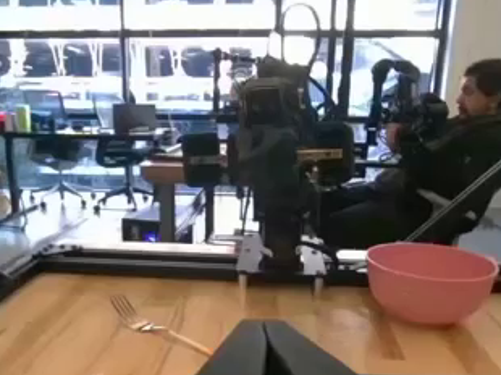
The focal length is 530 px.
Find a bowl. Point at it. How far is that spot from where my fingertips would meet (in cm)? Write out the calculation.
Where the fingertips would meet: at (265, 347), depth ≈ 11.0 cm
Bowl: at (430, 280), depth ≈ 58.2 cm
Forward = object depth − fingertip depth = 58.2 − 11.0 = 47.2 cm
Right of the fingertips ≈ 22.8 cm
Down from the fingertips ≈ 0.9 cm
Distance = √(forward² + right² + down²) = √(47.2² + 22.8² + 0.9²) = 52.4 cm
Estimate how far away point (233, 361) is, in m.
0.084
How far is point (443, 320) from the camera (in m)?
0.609
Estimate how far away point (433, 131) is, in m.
1.938
